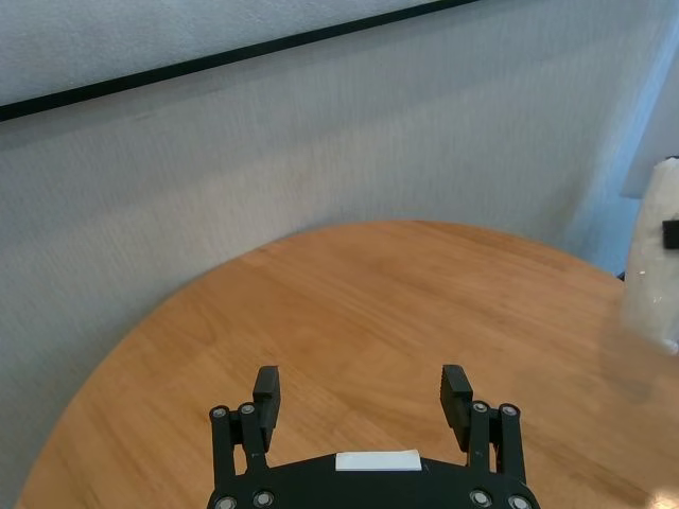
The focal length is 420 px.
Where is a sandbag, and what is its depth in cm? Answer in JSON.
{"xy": [654, 255], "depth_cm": 26.5}
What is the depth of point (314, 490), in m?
0.101
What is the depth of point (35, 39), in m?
0.337
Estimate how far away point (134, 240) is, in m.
0.477
